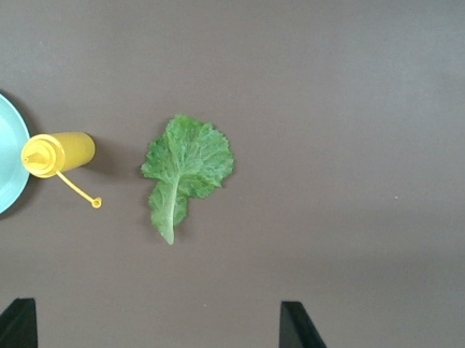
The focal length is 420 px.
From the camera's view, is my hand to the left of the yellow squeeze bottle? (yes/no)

no

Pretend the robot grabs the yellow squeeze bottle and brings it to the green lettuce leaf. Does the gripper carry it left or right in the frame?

right

